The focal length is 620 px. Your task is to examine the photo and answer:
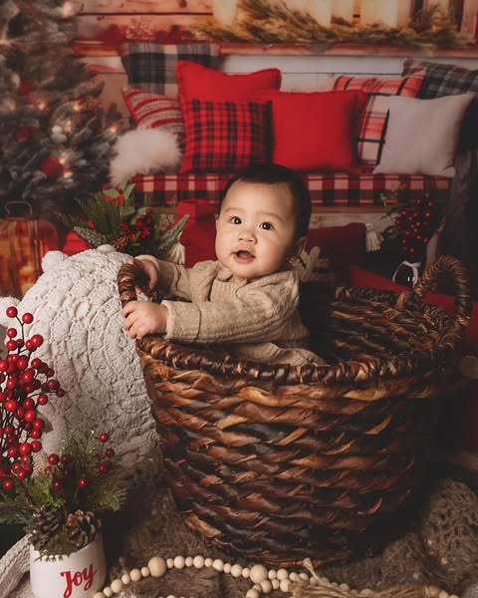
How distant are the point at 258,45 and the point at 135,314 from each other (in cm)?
269

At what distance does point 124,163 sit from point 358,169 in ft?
3.57

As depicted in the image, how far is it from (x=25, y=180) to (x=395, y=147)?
174cm

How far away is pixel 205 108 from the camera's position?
275cm

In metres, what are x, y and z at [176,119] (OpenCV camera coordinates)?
(-0.29, -0.84, 2.90)

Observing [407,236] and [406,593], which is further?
[407,236]

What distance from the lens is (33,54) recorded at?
296 centimetres

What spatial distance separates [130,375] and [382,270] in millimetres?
804

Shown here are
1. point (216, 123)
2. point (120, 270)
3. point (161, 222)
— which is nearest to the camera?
point (120, 270)

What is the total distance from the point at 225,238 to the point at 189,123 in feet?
6.30

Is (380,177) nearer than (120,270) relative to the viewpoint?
No

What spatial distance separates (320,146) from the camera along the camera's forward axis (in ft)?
9.11

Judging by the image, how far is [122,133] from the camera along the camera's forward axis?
3.20 metres

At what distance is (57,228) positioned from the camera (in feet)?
10.5

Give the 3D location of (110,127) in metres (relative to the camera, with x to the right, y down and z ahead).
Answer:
(-0.66, -0.88, 3.19)

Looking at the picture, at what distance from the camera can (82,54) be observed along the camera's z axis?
3.14 meters

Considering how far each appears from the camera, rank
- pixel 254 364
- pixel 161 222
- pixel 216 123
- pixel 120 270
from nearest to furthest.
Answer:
pixel 254 364 < pixel 120 270 < pixel 161 222 < pixel 216 123

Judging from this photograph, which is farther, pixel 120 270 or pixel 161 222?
pixel 161 222

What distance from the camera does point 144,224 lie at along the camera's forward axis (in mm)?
1370

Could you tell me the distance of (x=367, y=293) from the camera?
3.82 ft

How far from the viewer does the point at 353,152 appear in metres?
2.89

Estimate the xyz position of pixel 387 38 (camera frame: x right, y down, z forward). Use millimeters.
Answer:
(763, -1334, 3174)

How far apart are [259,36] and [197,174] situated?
2.93 ft
